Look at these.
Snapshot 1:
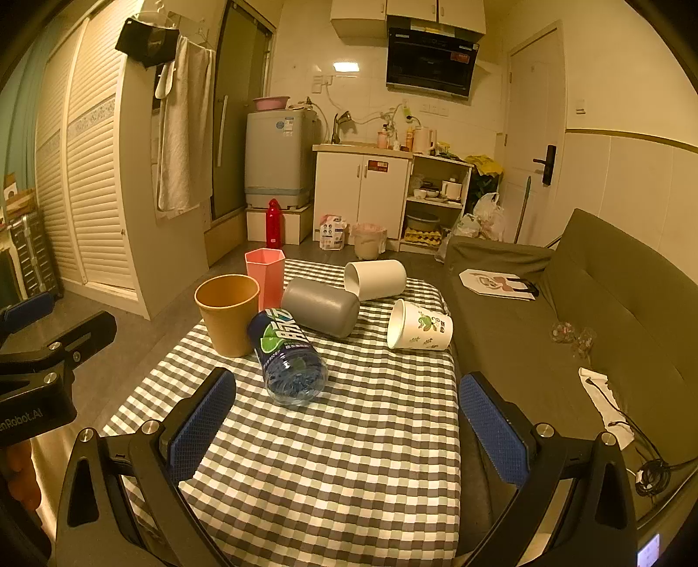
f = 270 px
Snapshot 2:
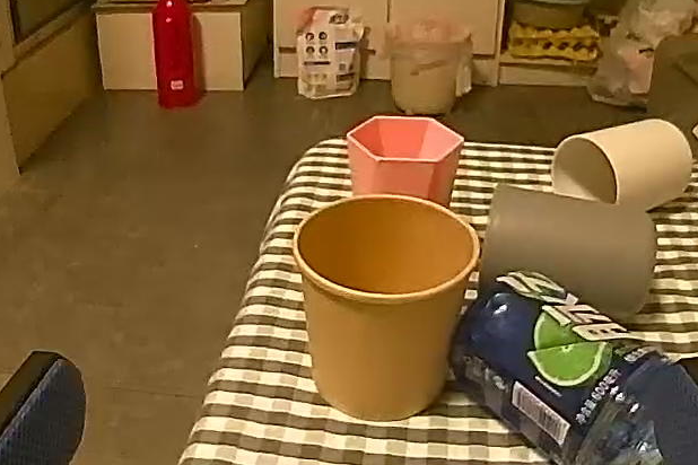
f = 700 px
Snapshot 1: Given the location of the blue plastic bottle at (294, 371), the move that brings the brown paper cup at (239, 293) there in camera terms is 10.3 centimeters to the right, 7.9 centimeters down and 10.1 centimeters back.
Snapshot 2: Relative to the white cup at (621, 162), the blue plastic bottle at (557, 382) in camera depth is closer.
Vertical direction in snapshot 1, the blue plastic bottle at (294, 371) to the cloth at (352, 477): down.
